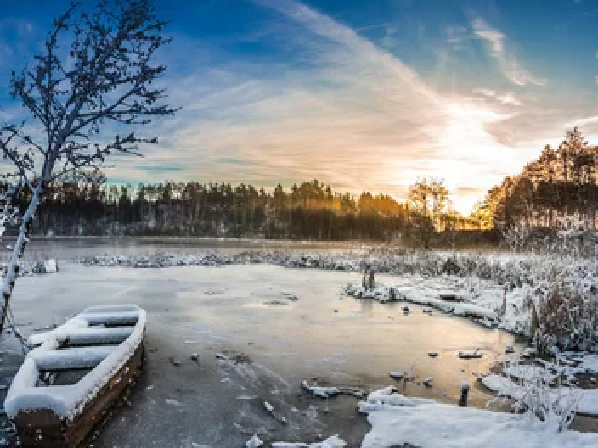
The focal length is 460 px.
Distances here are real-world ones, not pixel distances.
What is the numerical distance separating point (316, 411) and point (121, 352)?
277 centimetres

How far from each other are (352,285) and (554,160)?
3908cm

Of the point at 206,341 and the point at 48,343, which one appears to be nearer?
the point at 48,343

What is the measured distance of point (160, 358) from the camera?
8.30 m

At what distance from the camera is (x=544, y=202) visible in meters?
45.6

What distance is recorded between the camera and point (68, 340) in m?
7.42

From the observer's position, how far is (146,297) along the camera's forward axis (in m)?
14.8

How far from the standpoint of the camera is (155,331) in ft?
33.7

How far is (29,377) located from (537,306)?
395 inches

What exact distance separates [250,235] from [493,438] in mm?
66525

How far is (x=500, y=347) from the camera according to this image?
9459 mm

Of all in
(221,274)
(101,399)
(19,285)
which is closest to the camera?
(101,399)

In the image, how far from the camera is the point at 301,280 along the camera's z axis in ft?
65.9

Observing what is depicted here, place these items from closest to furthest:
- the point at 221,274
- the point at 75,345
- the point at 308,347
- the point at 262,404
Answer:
the point at 262,404 < the point at 75,345 < the point at 308,347 < the point at 221,274

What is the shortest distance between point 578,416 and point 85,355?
6.59 m

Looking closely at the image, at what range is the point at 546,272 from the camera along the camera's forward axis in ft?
44.2

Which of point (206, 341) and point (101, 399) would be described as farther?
point (206, 341)

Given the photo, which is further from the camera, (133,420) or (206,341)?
(206,341)

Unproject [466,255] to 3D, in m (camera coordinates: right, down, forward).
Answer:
(8.86, 1.73, 24.14)

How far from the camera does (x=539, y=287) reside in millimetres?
11202

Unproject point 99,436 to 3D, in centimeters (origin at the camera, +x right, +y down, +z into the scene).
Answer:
(-232, 249, 517)

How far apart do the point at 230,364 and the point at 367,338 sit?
3435 millimetres

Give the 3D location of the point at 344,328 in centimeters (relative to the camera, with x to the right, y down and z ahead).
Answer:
(110, 257, 1097)
